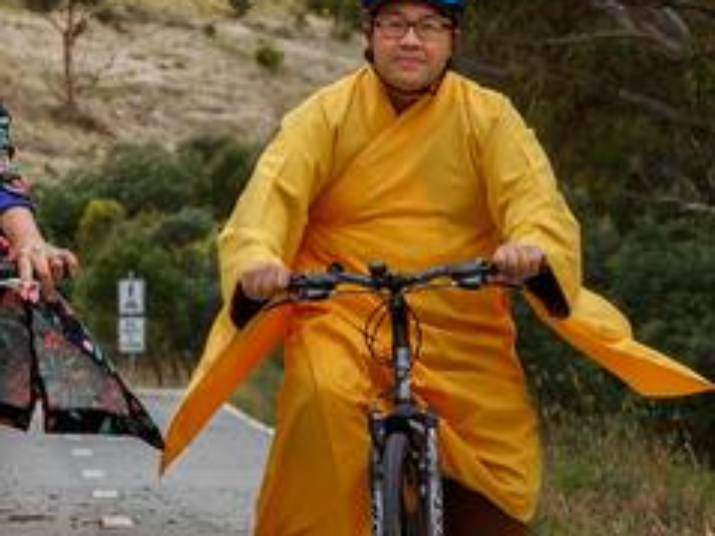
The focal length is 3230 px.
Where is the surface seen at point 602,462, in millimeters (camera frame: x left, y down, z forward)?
(-1487, 1181, 19760)

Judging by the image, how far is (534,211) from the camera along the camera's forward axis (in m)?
8.35

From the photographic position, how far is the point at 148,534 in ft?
54.8

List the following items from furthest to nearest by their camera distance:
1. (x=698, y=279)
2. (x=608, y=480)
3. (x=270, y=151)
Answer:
(x=698, y=279), (x=608, y=480), (x=270, y=151)

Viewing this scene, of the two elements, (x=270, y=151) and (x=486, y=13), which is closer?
(x=270, y=151)

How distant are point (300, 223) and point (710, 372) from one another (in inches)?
632

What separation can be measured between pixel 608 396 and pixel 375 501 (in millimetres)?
21336

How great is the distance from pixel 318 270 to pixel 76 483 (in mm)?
13431

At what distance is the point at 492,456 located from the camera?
863 centimetres

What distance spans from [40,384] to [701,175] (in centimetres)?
2489

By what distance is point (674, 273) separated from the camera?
83.8 feet

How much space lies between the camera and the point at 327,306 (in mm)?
8639

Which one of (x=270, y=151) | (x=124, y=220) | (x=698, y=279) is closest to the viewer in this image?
(x=270, y=151)

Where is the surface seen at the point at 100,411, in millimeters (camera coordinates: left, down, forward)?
(580, 325, 7272)

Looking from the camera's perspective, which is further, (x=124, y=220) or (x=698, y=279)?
(x=124, y=220)

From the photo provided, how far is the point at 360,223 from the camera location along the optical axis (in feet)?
28.3

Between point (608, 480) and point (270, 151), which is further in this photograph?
point (608, 480)

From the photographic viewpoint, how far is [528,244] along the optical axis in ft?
26.7

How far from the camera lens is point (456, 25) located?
28.2 ft

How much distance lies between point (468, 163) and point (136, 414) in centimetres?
163

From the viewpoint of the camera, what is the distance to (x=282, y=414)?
8.64m

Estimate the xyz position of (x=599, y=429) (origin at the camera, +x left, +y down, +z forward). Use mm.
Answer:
(-1787, 1193, 24038)

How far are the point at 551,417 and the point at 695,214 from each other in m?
3.52
